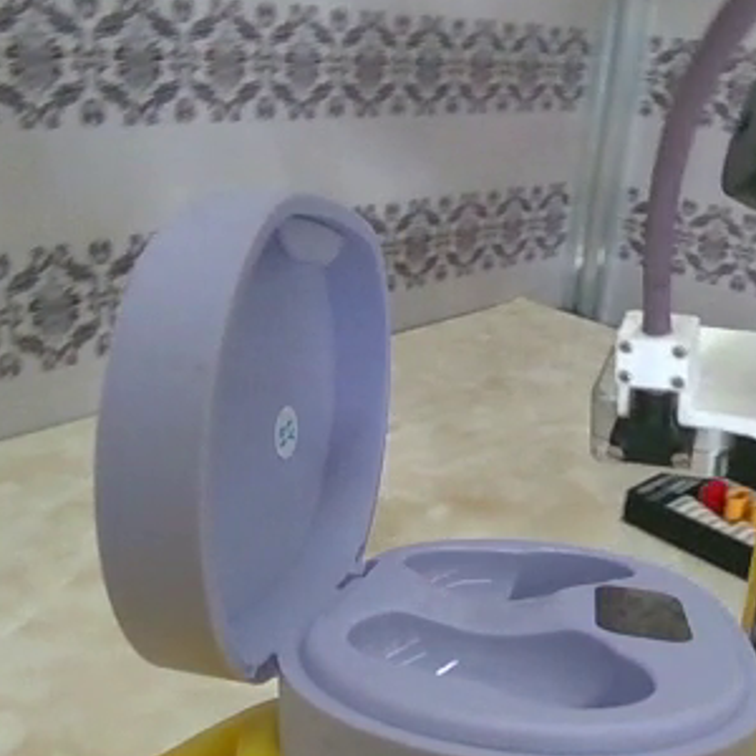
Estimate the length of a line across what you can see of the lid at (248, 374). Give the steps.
Actual span ~ 3.7 cm
Endpoints: (211, 675), (271, 195)
Span in the image = sqrt((271 - 211)**2 + (675 - 195)**2) = 484 px
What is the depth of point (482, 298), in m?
0.864
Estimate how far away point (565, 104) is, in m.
0.870
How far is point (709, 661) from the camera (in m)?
0.079
